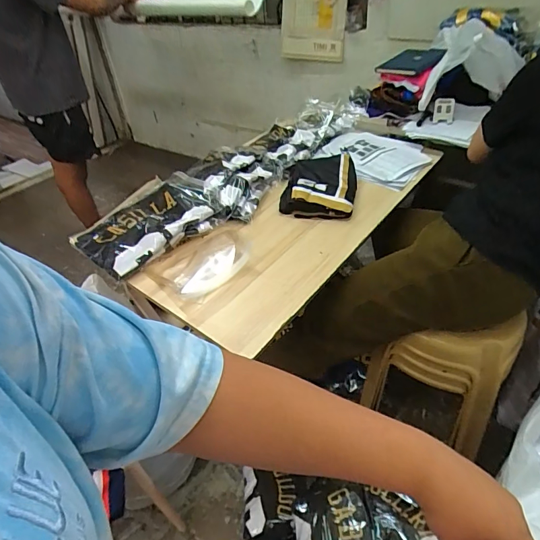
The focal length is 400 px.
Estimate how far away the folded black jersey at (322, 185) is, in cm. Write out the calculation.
Edge pixels: (281, 195), (355, 194)
Real span ~ 21.4 cm
Span in pixels = sqrt((355 - 281)**2 + (195 - 194)**2) = 74 px
Depth = focal length * real span / span in pixels = 400 * 21.4 / 74 = 115.7 cm
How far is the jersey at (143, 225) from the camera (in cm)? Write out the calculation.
Edge pixels: (92, 262), (204, 185)
Real span ~ 34.2 cm
Span in pixels = sqrt((204 - 92)**2 + (262 - 185)**2) = 136 px
Depth = focal length * real span / span in pixels = 400 * 34.2 / 136 = 100.6 cm
